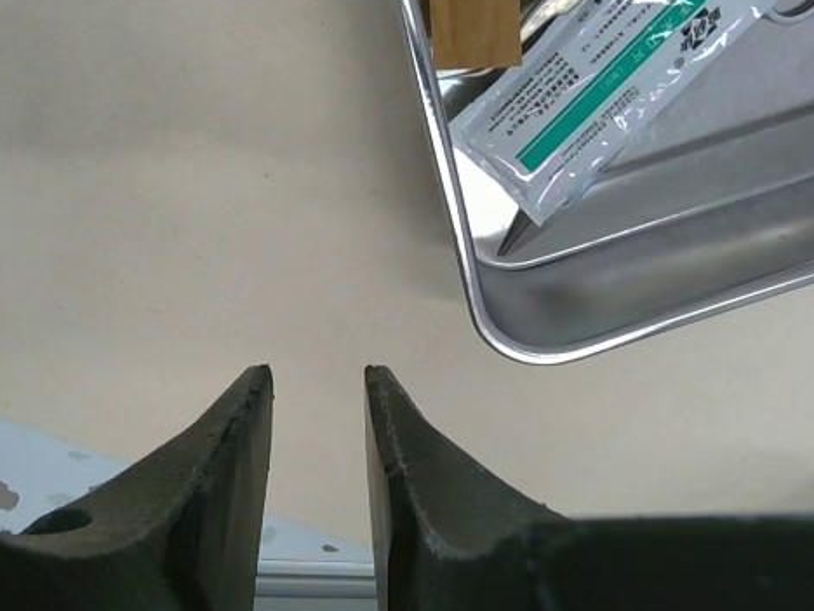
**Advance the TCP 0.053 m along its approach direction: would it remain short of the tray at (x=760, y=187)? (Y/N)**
Y

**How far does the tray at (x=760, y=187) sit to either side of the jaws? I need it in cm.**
Around 15.2 cm to the right.

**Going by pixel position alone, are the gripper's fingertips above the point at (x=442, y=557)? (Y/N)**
Y.

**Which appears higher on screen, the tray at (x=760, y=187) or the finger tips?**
In the picture, the tray at (x=760, y=187) appears higher than the finger tips.

